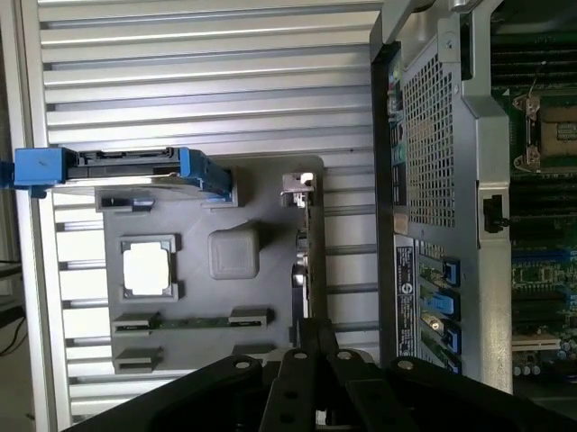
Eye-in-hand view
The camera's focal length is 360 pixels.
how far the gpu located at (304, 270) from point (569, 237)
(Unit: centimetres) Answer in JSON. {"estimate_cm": 25.9}
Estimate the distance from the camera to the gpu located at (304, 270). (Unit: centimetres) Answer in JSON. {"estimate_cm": 27.9}
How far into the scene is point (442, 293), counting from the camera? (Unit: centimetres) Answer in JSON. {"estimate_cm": 22.3}
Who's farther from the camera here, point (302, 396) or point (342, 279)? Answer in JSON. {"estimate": "point (342, 279)"}
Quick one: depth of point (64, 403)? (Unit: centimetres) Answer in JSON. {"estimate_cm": 36.3}
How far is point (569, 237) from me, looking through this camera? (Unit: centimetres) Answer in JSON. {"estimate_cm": 33.1}
